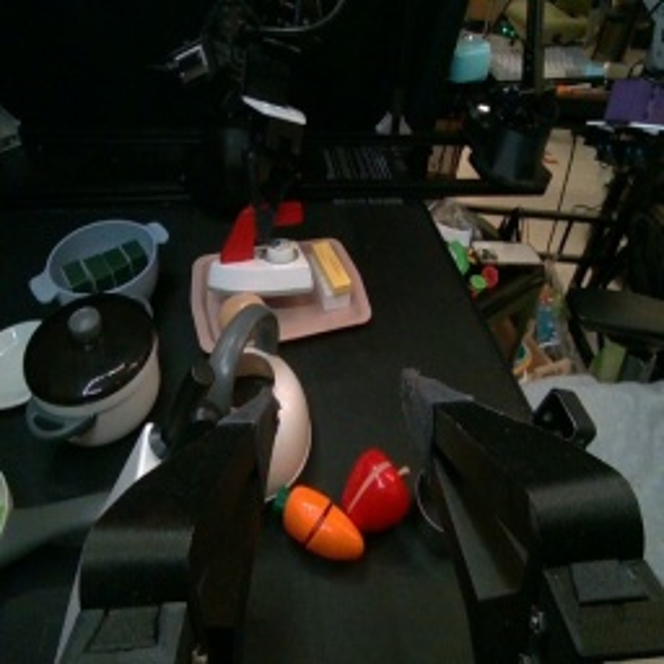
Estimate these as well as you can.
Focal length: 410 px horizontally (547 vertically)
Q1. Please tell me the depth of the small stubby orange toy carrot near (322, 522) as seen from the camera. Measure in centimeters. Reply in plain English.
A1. Somewhere near 34.1 cm.

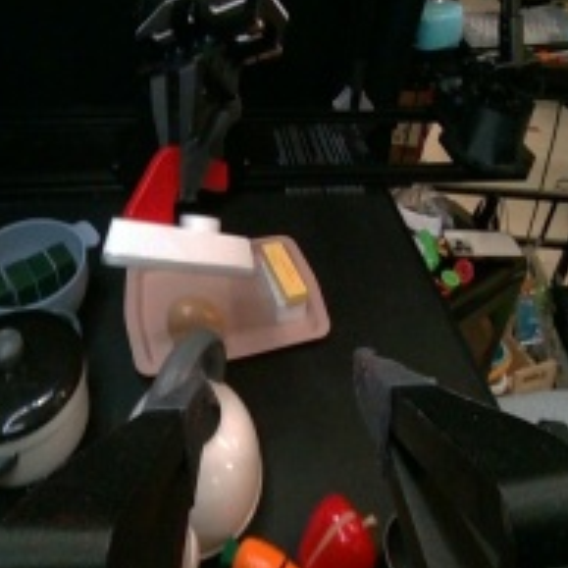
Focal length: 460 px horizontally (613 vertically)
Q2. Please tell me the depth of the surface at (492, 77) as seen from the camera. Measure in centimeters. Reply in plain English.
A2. Somewhere near 71.2 cm.

